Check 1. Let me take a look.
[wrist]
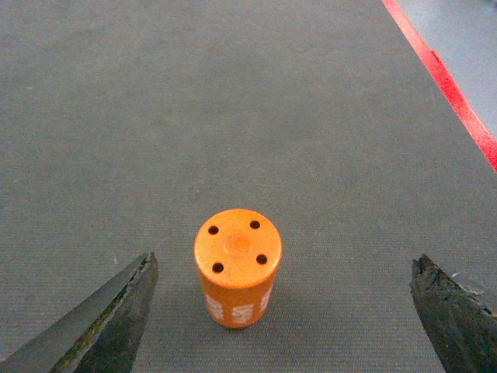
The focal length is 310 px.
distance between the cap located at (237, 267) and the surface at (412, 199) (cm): 21
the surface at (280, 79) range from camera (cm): 41
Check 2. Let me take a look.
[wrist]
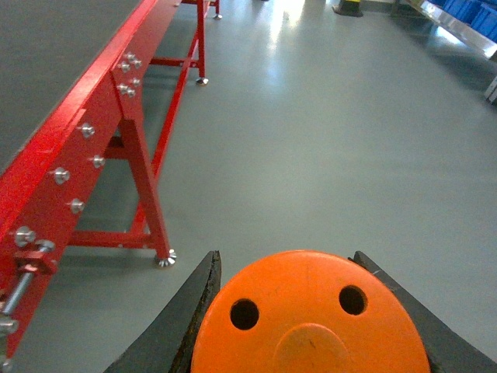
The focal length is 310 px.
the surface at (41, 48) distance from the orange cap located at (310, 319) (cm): 67
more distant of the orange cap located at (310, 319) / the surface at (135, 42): surface at (135, 42)
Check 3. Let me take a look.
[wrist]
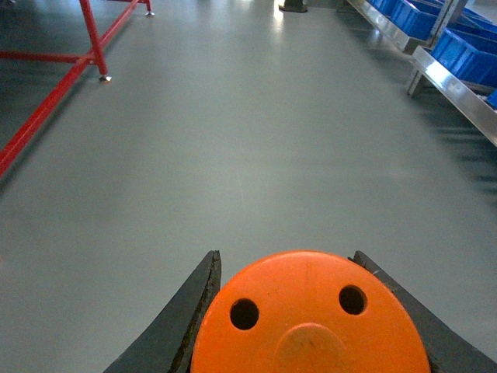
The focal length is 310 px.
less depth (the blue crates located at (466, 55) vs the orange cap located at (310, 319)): orange cap
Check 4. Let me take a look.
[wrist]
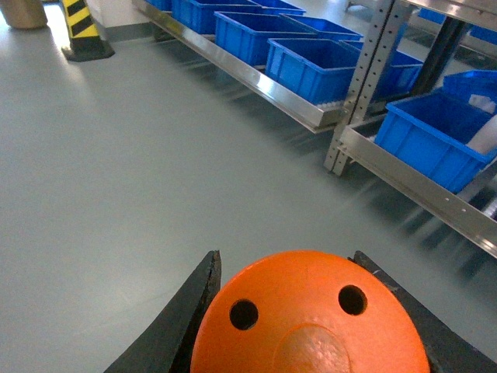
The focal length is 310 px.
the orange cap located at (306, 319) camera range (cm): 6
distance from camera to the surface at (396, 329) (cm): 7
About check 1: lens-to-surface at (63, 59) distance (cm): 41
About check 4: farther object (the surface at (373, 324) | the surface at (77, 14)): surface at (77, 14)
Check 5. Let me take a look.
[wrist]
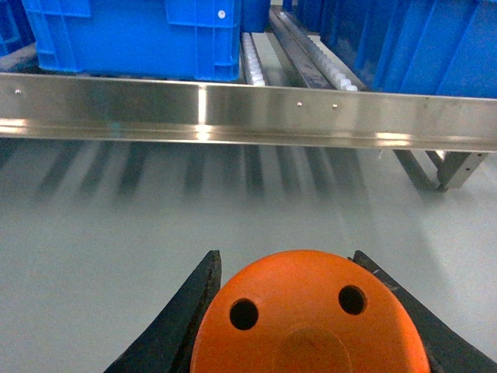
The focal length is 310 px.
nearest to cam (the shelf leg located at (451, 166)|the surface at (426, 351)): surface at (426, 351)
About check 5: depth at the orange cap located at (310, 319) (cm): 6
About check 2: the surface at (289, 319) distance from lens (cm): 6
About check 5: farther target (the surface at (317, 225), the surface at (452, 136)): surface at (317, 225)
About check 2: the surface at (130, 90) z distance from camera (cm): 59
